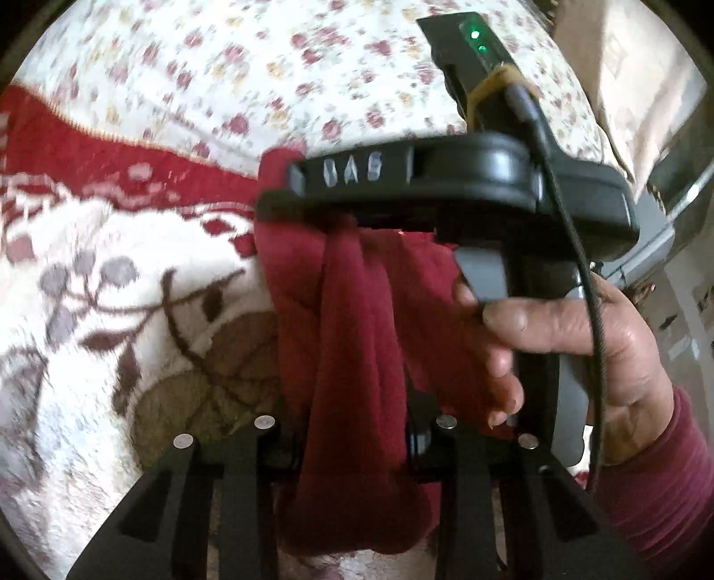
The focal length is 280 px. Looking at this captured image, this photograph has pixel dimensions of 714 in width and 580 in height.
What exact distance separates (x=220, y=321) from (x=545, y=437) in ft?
0.578

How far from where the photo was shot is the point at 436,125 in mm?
328

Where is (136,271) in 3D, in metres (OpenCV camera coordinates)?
(-0.135, -0.017, 0.128)

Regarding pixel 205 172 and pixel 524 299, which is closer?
pixel 524 299

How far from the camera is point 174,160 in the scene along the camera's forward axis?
218 millimetres

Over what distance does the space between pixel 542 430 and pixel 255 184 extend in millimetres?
321

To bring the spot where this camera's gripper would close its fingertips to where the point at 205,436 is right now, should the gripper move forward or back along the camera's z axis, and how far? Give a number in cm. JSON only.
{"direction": "back", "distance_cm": 3.0}

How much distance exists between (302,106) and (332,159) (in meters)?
0.258

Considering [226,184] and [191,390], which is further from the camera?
[226,184]

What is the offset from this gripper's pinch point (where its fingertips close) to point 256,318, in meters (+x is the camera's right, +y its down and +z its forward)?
(-0.060, -0.023, 0.026)

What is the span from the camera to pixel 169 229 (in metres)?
0.161

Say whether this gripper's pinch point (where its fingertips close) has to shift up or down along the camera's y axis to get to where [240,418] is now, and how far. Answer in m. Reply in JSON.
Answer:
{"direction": "down", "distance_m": 0.023}

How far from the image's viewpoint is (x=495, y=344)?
0.100m

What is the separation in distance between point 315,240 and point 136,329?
0.114 m

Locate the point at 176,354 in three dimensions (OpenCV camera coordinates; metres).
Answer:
(-0.092, 0.028, 0.116)

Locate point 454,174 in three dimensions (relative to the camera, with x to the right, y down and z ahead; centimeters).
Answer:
(2.5, -3.2, 6.3)

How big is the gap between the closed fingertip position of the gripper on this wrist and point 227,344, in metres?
0.071

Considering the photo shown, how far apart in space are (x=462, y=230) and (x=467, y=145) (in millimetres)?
34

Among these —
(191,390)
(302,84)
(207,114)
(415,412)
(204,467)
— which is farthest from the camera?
(302,84)

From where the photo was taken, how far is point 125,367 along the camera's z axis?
0.096 metres

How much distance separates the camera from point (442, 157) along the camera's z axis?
0.209 feet

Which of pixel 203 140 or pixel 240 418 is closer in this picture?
pixel 240 418

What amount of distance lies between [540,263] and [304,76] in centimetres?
31.5

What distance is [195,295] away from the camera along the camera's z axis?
0.468 ft

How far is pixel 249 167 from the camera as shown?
27.8cm

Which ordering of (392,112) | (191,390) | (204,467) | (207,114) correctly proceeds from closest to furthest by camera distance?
(204,467) < (191,390) < (207,114) < (392,112)

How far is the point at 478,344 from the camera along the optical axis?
0.105 m
